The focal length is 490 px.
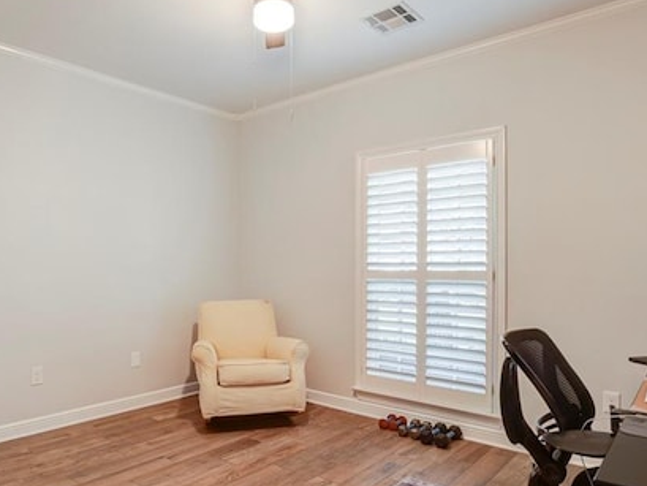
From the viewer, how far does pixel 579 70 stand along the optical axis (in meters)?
3.17

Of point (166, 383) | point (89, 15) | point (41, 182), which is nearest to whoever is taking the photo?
point (89, 15)

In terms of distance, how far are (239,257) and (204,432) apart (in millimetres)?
1961

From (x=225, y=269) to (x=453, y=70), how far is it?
8.94 ft

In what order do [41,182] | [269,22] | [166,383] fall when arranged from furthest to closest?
1. [166,383]
2. [41,182]
3. [269,22]

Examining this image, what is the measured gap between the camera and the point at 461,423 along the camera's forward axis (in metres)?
3.54

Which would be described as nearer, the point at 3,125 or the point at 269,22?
the point at 269,22

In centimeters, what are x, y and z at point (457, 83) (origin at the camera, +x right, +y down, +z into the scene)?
(94, -113, 364)

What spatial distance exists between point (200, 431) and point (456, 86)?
311 cm

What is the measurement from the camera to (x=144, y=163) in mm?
4201

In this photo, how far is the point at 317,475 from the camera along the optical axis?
284 cm

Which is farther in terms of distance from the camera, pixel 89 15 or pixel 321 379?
pixel 321 379

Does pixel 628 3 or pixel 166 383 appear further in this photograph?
pixel 166 383

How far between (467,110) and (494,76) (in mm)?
264

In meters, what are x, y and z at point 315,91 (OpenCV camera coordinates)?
(-0.08, -1.33, 4.36)

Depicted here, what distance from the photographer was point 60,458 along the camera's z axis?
2.95 meters

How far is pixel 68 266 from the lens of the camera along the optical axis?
3624 millimetres

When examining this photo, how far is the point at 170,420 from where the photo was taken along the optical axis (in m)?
3.75

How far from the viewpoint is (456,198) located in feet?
11.7

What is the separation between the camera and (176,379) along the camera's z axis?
4338mm

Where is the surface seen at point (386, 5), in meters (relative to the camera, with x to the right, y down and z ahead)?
(0.36, -1.38, 2.95)

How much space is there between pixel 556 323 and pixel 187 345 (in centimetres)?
303

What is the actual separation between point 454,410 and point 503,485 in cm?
79
